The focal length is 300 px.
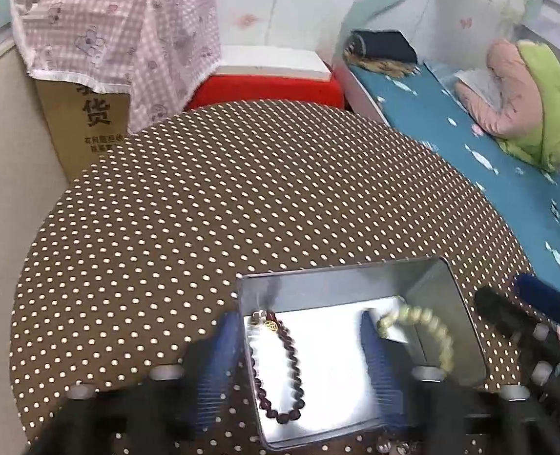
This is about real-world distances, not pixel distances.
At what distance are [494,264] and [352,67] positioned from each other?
4.275 ft

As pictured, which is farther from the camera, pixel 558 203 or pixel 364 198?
pixel 558 203

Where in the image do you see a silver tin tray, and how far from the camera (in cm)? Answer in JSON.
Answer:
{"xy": [338, 273], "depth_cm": 18.0}

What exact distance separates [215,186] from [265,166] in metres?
0.061

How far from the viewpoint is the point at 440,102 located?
1.208 m

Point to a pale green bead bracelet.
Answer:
[415, 313]

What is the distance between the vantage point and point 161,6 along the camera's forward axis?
0.618 m

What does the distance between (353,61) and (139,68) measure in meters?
1.037

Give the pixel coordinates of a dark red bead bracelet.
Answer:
(297, 372)

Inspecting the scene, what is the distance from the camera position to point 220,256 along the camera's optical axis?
247 mm

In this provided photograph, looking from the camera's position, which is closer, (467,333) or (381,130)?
(467,333)

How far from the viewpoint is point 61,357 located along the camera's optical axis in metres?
0.171

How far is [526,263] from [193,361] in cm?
40.0

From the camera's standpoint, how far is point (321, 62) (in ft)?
4.359

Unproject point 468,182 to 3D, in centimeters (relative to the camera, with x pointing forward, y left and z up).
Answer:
(36.9, -26.8, 6.7)

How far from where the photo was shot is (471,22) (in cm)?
120.9

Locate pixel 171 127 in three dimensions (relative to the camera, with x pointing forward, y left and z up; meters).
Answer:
(0.344, 0.135, 0.124)

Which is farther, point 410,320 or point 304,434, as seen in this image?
point 410,320

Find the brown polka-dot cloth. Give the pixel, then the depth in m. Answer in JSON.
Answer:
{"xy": [249, 186], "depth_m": 0.299}

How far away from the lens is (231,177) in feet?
0.994

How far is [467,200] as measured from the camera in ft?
1.125
